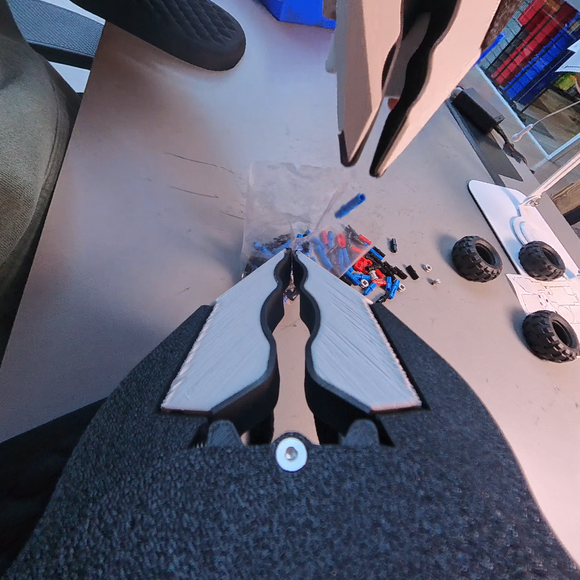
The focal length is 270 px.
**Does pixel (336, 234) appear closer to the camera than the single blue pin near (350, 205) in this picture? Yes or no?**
no

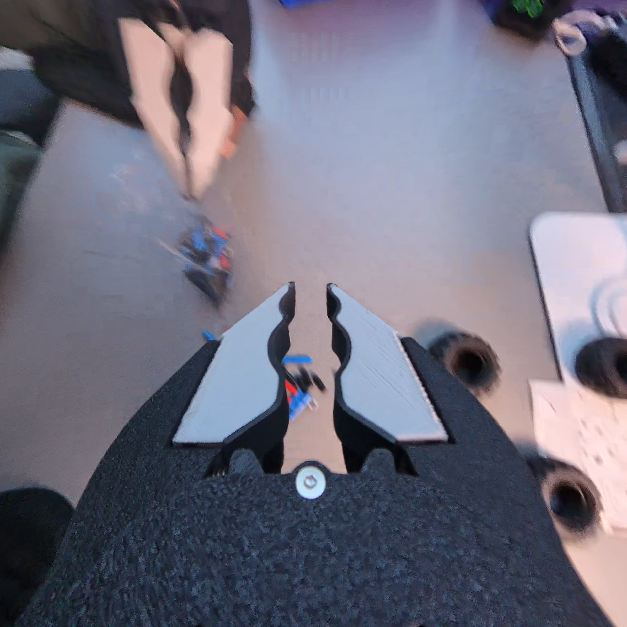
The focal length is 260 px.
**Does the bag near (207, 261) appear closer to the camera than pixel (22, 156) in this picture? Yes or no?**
yes

